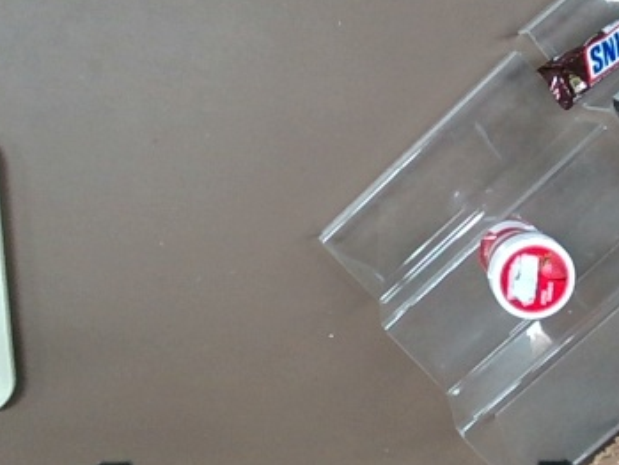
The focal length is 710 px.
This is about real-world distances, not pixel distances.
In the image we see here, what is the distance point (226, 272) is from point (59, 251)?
5.74 inches

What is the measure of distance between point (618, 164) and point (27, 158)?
500 millimetres

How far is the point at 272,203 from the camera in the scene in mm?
609

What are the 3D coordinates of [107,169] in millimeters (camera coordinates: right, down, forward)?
(-171, -54, 622)

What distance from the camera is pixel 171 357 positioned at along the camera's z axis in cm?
64.6

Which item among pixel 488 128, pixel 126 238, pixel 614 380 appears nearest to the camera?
pixel 614 380

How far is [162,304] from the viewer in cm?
63.7

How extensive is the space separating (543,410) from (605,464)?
0.114 meters

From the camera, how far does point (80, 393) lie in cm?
66.3

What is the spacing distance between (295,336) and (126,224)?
6.89 inches

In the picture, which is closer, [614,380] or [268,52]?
[614,380]

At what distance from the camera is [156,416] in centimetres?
65.7

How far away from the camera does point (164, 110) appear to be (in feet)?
1.988

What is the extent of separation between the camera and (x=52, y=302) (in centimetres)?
65.0

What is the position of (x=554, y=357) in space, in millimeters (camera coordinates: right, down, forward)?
(181, 93, 506)

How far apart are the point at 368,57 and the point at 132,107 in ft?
0.663

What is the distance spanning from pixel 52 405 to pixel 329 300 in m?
0.270

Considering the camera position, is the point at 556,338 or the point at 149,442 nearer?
the point at 556,338

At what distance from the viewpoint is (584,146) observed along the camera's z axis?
1.847ft

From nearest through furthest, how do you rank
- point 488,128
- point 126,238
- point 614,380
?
point 614,380 → point 488,128 → point 126,238

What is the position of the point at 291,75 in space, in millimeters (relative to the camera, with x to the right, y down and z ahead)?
(-14, -130, 587)

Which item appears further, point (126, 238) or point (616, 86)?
point (126, 238)

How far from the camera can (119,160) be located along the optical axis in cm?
61.9
